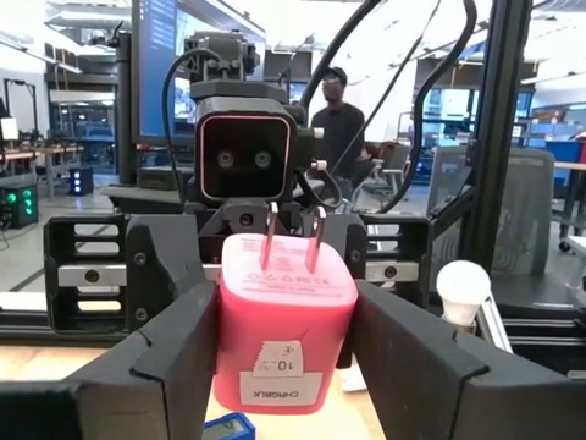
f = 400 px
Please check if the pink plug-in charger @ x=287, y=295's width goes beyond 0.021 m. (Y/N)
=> Y
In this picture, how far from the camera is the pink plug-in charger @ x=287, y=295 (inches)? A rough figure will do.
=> about 4 in
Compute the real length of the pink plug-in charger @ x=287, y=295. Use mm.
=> about 48 mm
